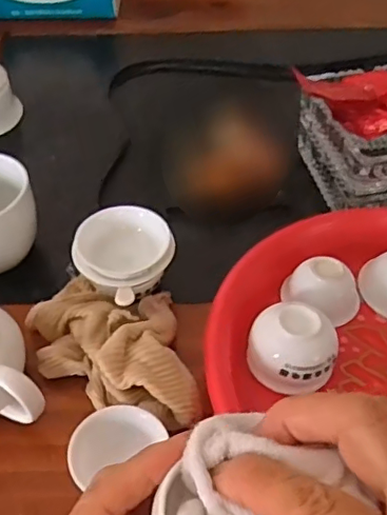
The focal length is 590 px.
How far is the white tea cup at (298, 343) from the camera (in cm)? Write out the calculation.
Opposite edges: (292, 302), (292, 395)
Physical span ≈ 5.7 cm
Span in pixels = 395 - 302 = 93 px
Distance = focal length · physical span / span in pixels = 590 · 5.7 / 93 = 36.2 cm
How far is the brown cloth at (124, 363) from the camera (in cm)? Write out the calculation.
Opposite edges: (27, 314), (201, 417)
Physical span ≈ 12.5 cm
Span in pixels = √((201 - 27)² + (417 - 314)²) = 202 px
Distance = focal length · physical span / span in pixels = 590 · 12.5 / 202 = 36.5 cm
